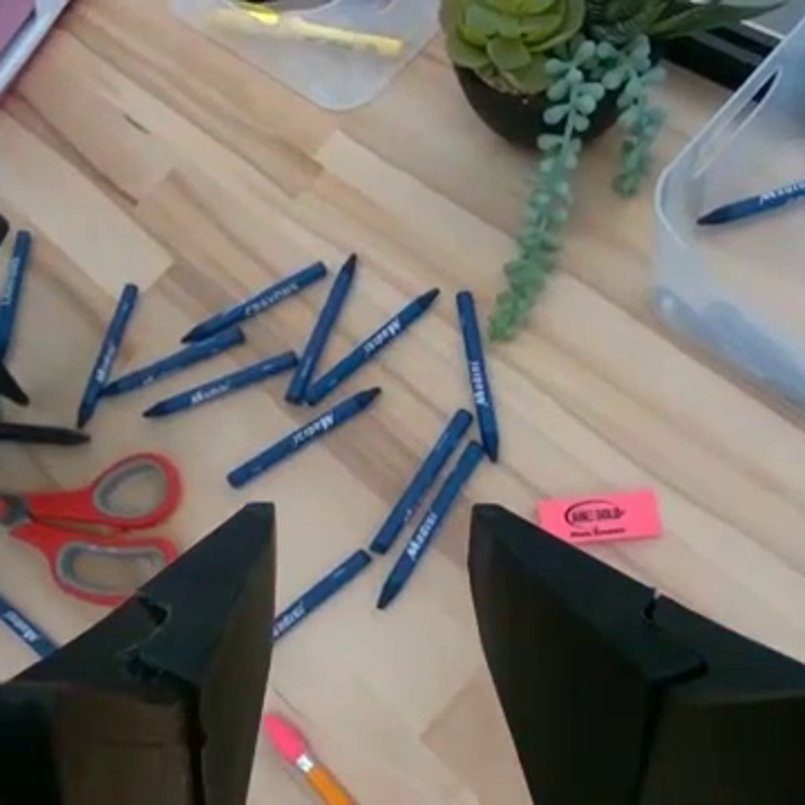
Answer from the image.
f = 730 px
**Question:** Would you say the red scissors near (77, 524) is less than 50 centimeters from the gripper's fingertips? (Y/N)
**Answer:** Y

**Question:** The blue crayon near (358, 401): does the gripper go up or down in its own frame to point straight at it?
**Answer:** In gripper coordinates, pointing straight at the blue crayon near (358, 401) requires the gripper to move down.

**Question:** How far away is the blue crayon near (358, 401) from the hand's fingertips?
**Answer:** The gap between the jaw tips and the blue crayon near (358, 401) is about 25.0 centimeters.

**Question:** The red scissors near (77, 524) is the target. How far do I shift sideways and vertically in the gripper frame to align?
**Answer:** In the gripper's frame, pointing the fingers straight at the red scissors near (77, 524) calls for a shift of 13.2 centimeters to the left and 13.3 centimeters down.

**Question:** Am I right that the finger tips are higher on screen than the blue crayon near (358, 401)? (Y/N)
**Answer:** N.

